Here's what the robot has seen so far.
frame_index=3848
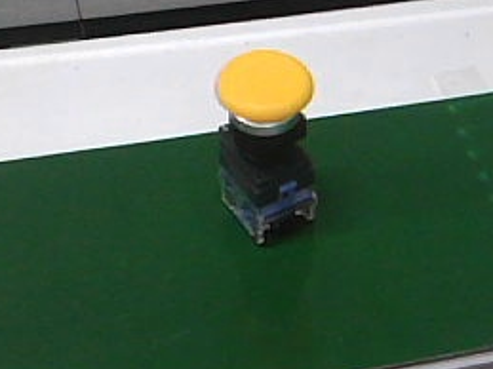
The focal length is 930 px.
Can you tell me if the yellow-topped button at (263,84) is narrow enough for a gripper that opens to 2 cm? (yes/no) no
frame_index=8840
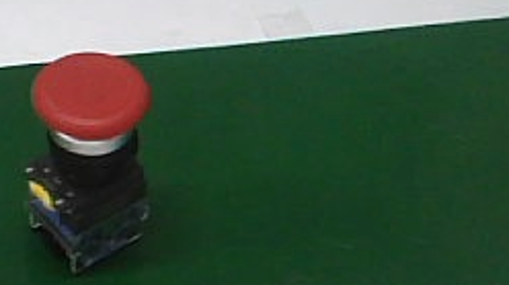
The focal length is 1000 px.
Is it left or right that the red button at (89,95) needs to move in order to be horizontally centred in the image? right
